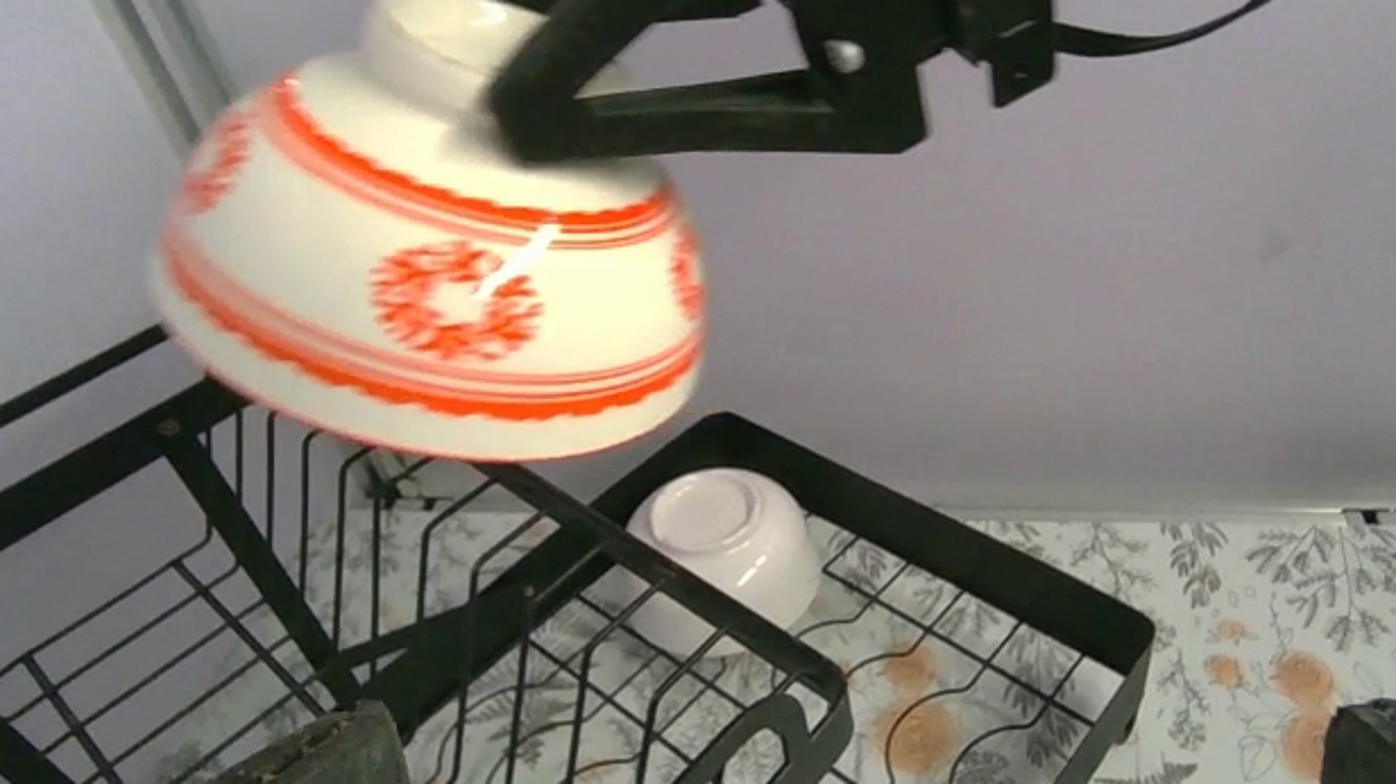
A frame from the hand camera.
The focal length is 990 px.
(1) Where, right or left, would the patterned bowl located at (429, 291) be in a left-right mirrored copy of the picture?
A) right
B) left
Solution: A
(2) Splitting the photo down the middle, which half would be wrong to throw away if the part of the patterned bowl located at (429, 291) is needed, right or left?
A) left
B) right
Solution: A
